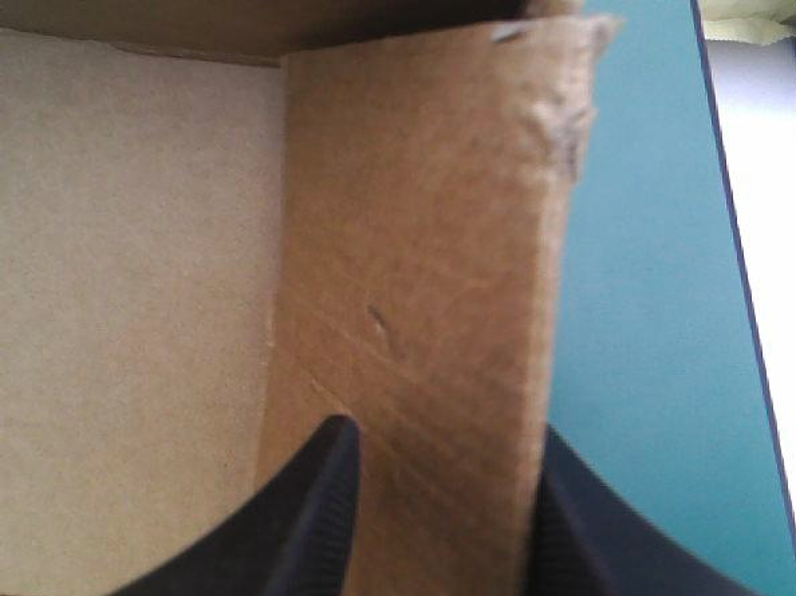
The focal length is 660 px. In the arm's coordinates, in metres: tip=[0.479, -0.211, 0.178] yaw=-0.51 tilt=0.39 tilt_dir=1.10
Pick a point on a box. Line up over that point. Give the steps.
Box: pixel (231, 130)
Spot straight below the gripper: (434, 393)
Offset right in the picture ≈ -0.069 m
Offset up in the picture ≈ 0.087 m
Picture right, in the arm's axes = (cos(yaw), sin(yaw)) = (cos(-0.51), sin(-0.51)) = (0.873, -0.488)
Picture up, in the arm's axes = (-sin(yaw), cos(yaw)) = (0.488, 0.873)
Move = offset right × picture right + offset up × picture up = -0.069 × (0.873, -0.488) + 0.087 × (0.488, 0.873) = (-0.018, 0.110) m
Goal = tip + move = (0.479, -0.211) + (-0.018, 0.110) = (0.461, -0.101) m
Distance to move = √((-0.018)² + 0.110²) = 0.111 m
Lined up already (within 0.02 m)? 0.111 ≥ 0.02, so no
